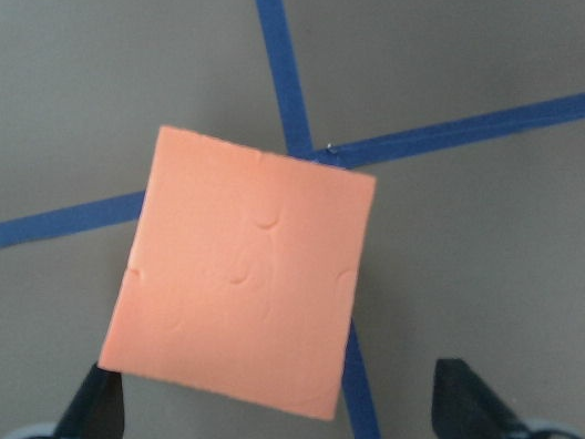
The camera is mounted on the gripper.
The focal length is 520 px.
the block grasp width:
58 mm
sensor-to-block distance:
131 mm
